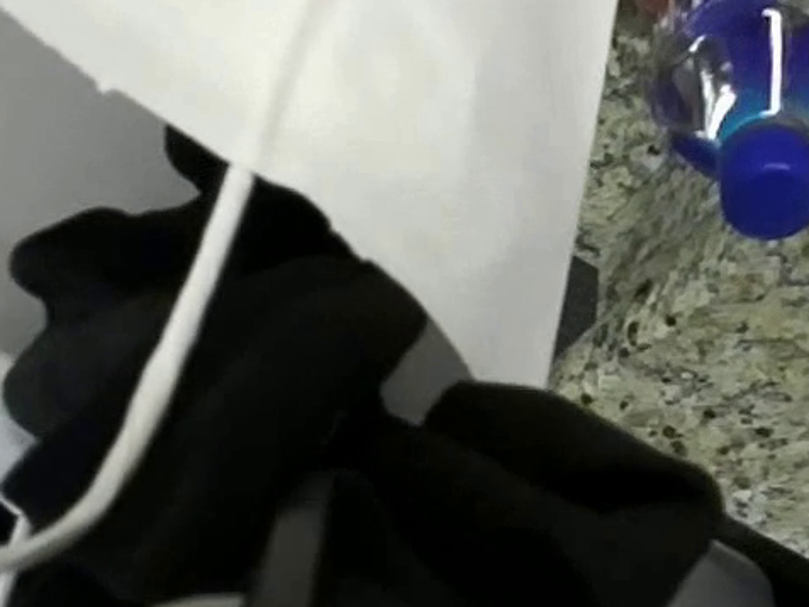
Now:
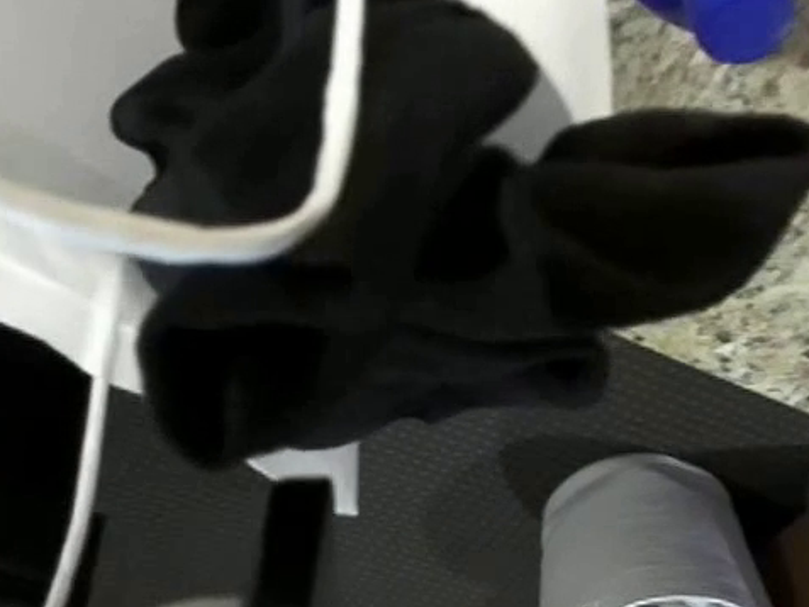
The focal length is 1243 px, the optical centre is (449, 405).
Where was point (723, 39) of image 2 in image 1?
[748, 215]
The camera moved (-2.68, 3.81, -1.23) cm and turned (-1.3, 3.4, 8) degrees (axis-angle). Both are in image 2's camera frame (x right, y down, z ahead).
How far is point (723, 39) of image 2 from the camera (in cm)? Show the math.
Same point in image 1: (748, 215)
Lens distortion: small
Corrected for the turn = (748, 215) rotated by (1.3, -3.4, -8) degrees = (641, 154)
Disparity in y = 154 - 39 = 115 px
Pixels from centre = 154 - 405 = -251 px
Depth = (focal length · move down - pixels from centre · move ahead) / disparity = (1243 · 3.81 - (-251) · (-1.23)) / 115 = (4735.83 - 308.73) / 115 = 4427.1 / 115 = 38.5 cm
